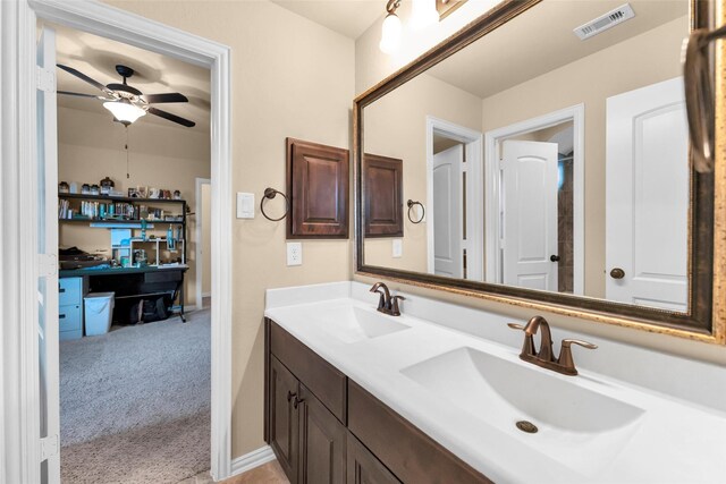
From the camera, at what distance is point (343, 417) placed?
92 cm

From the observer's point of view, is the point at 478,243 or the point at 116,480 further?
the point at 116,480

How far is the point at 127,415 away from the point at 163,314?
244 centimetres

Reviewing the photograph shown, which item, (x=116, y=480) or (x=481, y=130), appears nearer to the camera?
(x=481, y=130)

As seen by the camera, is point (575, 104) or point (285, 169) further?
point (285, 169)

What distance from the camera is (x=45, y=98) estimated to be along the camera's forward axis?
1.22 metres

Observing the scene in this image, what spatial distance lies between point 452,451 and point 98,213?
5.07m

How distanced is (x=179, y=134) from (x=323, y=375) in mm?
4973

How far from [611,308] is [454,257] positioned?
22.1 inches

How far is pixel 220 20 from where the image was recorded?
1462 millimetres

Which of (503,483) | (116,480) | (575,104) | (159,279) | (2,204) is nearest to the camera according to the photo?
(503,483)

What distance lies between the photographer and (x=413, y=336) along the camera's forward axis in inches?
45.0

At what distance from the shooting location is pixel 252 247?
5.12ft

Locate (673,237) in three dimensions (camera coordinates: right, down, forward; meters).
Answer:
(0.76, -0.01, 0.74)

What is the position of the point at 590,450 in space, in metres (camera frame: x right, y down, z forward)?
(0.51, 0.47, 0.68)

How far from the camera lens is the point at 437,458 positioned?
2.02ft

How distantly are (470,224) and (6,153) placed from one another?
176 centimetres

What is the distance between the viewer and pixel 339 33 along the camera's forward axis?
1842mm

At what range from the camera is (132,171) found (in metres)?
4.33

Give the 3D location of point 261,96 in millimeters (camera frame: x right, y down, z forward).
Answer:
(-529, -757, 1576)

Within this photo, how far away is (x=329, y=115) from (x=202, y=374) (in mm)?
2354

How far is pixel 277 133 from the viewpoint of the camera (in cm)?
162

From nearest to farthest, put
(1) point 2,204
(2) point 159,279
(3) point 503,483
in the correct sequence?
(3) point 503,483 < (1) point 2,204 < (2) point 159,279
